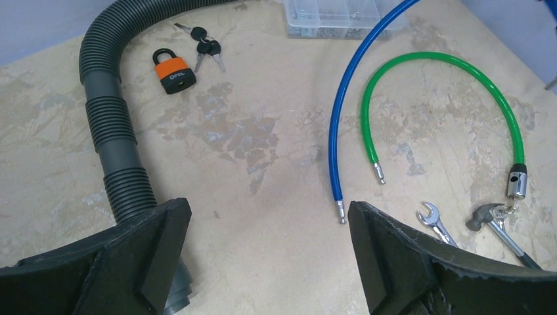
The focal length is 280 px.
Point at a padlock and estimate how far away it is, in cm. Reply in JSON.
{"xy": [177, 75], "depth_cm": 38.9}
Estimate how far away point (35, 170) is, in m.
0.34
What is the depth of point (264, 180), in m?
0.39
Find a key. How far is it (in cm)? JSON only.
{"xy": [215, 46], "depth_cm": 43.4}
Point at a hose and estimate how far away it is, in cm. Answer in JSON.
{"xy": [424, 55], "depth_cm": 50.0}
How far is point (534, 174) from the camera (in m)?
0.47
